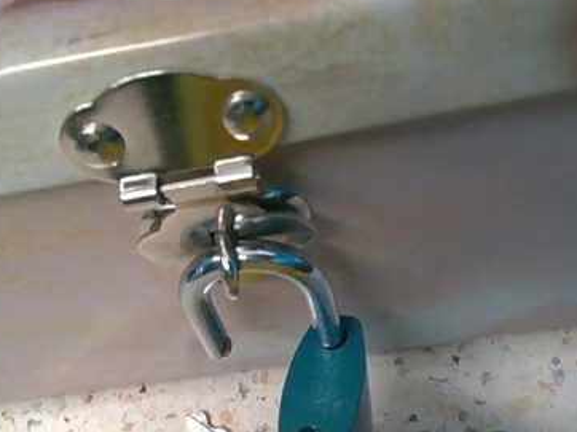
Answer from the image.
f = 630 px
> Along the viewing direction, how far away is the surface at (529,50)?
Close to 67 millimetres.
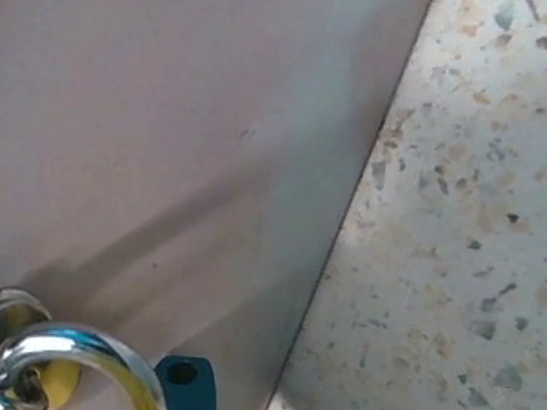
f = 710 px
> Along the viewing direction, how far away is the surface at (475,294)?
Close to 101 millimetres.
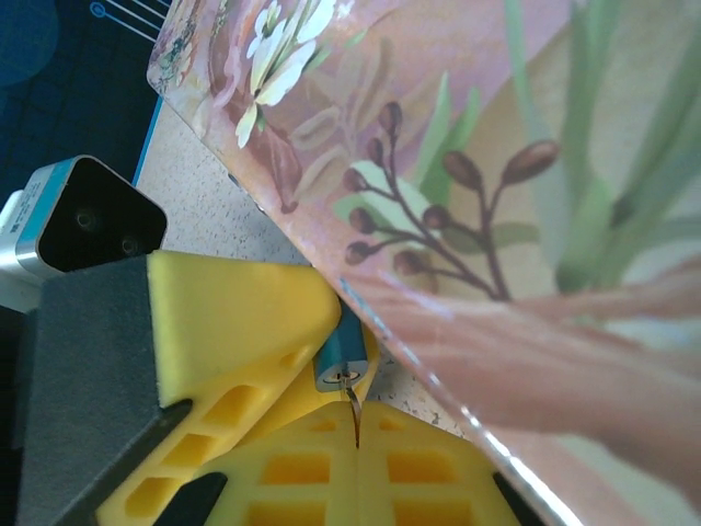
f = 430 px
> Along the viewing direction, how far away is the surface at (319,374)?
Close to 98 millimetres.
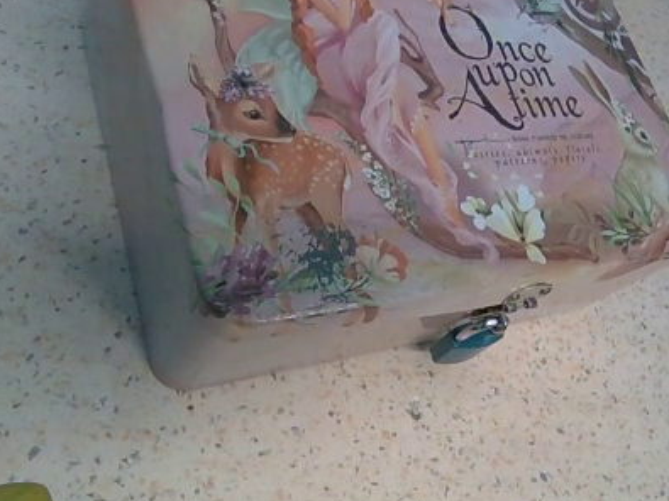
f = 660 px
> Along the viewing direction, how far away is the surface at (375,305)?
Close to 198 millimetres.
